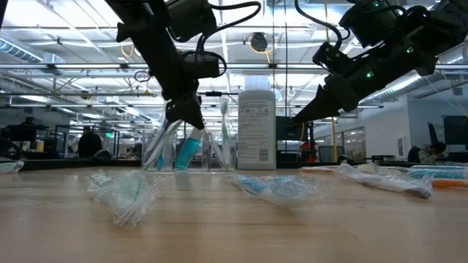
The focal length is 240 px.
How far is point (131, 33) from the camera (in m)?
0.354
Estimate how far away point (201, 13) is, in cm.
36.5
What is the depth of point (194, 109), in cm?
36.4
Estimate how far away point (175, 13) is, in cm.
35.8
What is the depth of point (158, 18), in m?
0.359
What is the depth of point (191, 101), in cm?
36.0
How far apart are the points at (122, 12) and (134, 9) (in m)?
0.018
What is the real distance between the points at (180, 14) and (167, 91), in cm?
12.5
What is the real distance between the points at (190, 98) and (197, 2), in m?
0.145
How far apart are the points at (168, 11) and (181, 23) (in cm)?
2.6
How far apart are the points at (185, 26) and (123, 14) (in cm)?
9.9
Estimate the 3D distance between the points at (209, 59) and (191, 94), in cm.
7.7
